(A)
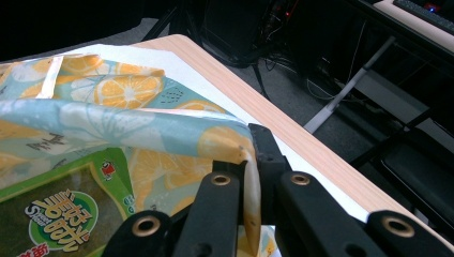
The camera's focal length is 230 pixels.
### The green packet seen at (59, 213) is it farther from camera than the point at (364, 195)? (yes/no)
No.

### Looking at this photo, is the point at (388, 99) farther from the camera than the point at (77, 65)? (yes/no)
Yes.

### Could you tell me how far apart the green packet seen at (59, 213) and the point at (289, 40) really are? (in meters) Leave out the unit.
1.92

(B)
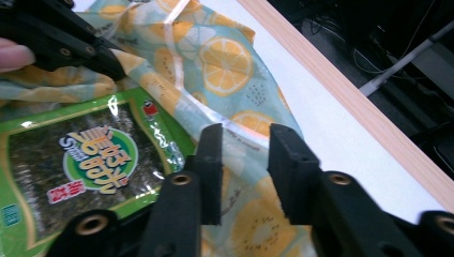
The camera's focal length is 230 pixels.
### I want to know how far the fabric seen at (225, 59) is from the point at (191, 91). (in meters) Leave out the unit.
0.04

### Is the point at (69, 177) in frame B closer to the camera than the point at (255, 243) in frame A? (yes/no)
No.

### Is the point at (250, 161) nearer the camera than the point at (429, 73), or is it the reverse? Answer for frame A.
point at (250, 161)

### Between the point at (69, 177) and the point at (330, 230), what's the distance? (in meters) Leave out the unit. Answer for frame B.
0.17

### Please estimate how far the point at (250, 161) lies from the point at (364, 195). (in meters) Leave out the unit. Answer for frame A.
0.39

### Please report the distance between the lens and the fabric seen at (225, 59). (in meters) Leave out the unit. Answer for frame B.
0.20

